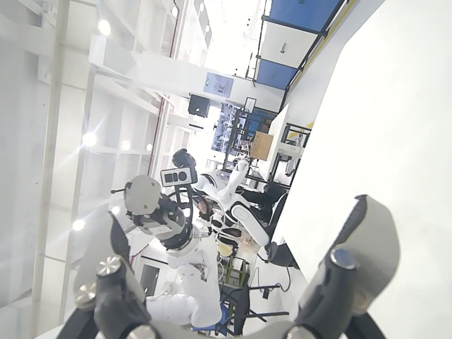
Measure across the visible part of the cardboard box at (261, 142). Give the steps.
Physical size ≈ 20.9 cm
Edges: (258, 158), (264, 133)
Apparent size = √((264 - 258)² + (158 - 133)²) = 26 px
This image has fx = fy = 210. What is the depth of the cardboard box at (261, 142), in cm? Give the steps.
Depth = focal length × physical size / apparent size = 210 × 20.9 / 26 = 168.8 cm
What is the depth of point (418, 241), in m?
0.213
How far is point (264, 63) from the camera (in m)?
4.057
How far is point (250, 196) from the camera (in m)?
2.628
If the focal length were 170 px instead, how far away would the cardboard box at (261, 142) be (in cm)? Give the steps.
Depth = focal length × physical size / apparent size = 170 × 20.9 / 26 = 136.7 cm
